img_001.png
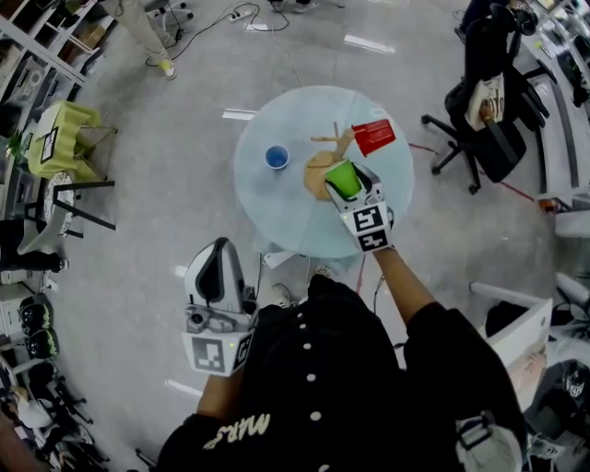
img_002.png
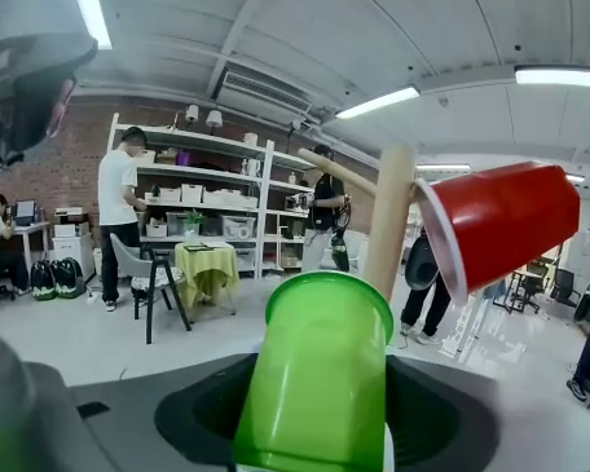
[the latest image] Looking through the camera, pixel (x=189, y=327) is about 5.1 ft away.
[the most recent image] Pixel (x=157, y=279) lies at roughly 4.6 ft from the camera.
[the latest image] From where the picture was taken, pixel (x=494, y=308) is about 7.7 ft away.
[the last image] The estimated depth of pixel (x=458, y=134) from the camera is 8.9 ft.
